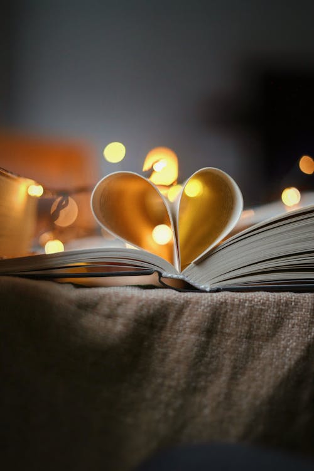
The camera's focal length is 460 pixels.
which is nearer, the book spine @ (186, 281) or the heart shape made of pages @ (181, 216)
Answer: book spine
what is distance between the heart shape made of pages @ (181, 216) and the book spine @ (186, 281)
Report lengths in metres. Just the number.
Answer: 0.080
